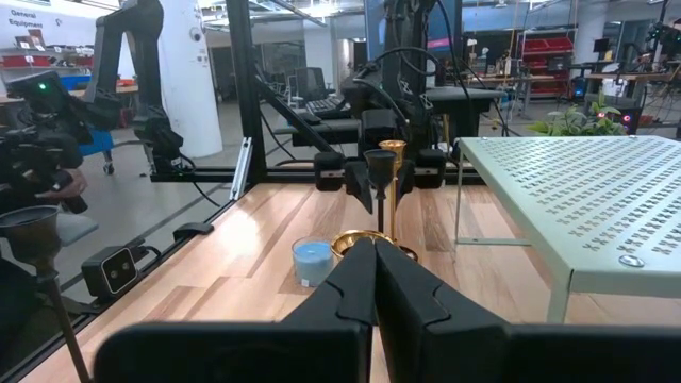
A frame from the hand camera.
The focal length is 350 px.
Query: For my depth test, please say which of the surface at [173, 57] and the surface at [407, 71] is the farther object.
Result: surface at [173, 57]
Query: Give me the range from the camera to the surface at [549, 45]. Use m. A rough figure will do. Leave out the unit.
Result: 3.7
Query: I need the depth offset of the surface at [353, 20] relative to the surface at [447, 251], please. Use m. A rough figure will do. Leave out the unit.
Result: 3.2
Query: Is the surface at [487, 56] more in the foreground than the surface at [200, 165]? Return a boolean.
Result: False
Query: What's the length of the vector from the surface at [407, 71] to the surface at [487, 56], in m? A rough figure will do. Leave out the unit.
Result: 3.8
